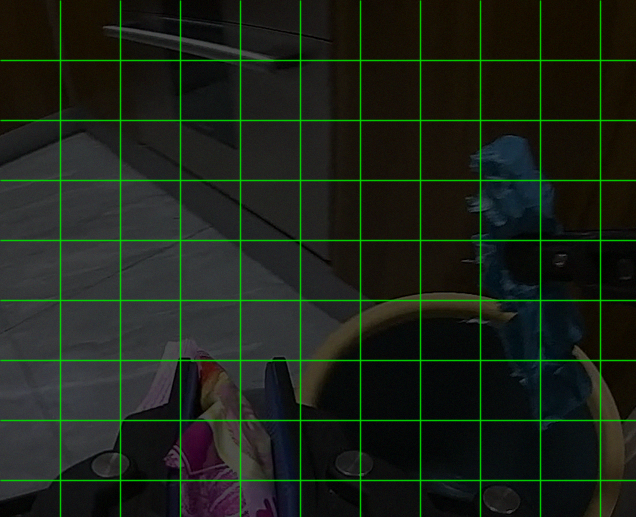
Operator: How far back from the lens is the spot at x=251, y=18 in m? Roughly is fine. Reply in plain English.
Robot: It's about 0.55 m away.
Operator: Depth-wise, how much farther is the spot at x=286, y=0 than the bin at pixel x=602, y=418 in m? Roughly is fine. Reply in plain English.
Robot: 0.18 m farther.
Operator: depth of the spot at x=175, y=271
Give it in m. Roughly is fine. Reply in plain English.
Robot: Looks like 0.83 m.
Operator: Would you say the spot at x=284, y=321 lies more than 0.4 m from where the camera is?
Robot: yep
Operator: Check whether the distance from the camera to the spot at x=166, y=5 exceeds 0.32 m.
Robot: yep
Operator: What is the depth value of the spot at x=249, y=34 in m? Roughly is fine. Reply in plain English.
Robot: Depth: 0.57 m.
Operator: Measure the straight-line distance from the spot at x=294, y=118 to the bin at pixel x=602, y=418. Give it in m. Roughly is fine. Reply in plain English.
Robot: Best guess: 0.48 m.
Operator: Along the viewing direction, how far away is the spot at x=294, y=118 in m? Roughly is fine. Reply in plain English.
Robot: The camera is 0.59 m from the spot at x=294, y=118.
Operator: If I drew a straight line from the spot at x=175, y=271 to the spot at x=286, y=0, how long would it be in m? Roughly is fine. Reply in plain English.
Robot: Approximately 0.52 m.
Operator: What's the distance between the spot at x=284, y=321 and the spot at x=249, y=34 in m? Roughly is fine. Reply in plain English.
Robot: About 0.43 m, straight-line.
